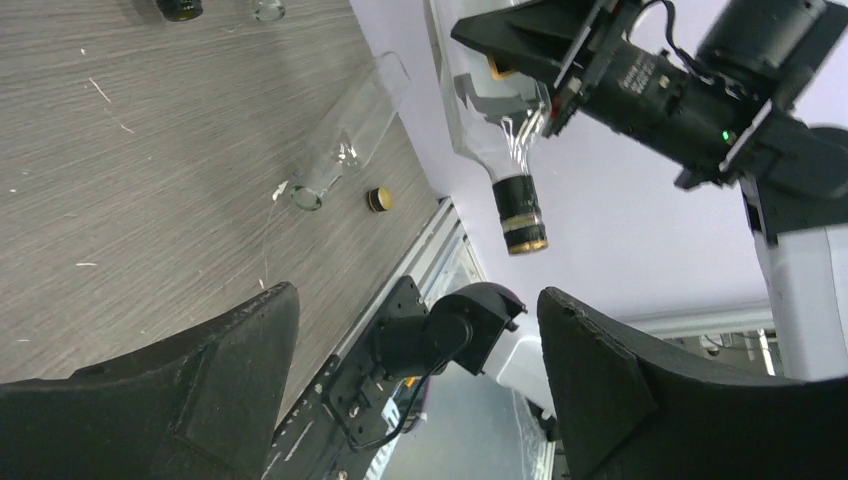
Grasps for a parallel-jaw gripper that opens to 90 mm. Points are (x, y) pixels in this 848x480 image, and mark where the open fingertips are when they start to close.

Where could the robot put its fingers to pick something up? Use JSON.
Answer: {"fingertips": [[371, 182], [383, 220]]}

